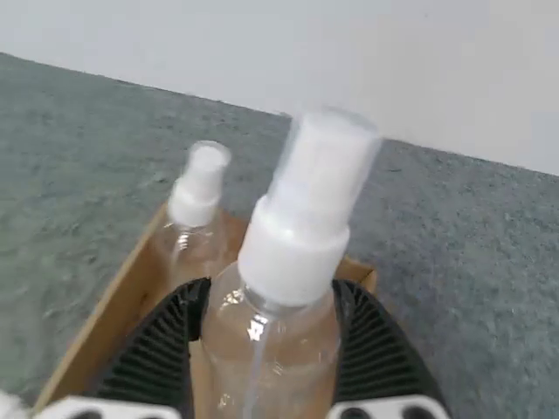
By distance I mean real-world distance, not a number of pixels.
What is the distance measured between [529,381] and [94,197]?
0.475 meters

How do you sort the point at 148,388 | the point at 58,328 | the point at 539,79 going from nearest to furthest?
the point at 148,388 < the point at 58,328 < the point at 539,79

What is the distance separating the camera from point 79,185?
1.457 ft

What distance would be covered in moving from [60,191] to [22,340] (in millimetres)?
170

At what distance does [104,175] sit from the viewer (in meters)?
0.455

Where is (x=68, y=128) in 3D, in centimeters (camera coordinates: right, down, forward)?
(-25.2, -9.4, 48.5)

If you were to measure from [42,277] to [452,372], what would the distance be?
38.8 cm

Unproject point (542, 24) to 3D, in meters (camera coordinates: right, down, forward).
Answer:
(0.286, -0.194, 0.422)

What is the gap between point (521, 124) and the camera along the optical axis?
51.7 centimetres

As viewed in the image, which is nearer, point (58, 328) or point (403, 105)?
point (58, 328)

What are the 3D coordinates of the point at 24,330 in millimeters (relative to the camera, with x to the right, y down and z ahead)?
(-210, 104, 332)

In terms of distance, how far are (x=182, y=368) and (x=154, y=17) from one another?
0.479m

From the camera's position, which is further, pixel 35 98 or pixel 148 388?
pixel 35 98

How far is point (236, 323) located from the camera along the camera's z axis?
0.110m

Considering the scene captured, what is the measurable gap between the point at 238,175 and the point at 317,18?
0.653 feet

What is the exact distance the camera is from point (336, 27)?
1.491 ft

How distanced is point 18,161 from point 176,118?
185 mm

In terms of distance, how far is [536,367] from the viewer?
0.380 m

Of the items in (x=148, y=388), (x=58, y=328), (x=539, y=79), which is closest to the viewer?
(x=148, y=388)

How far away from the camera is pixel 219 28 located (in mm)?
473

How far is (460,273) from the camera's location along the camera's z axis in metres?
0.430

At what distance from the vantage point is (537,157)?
0.553m
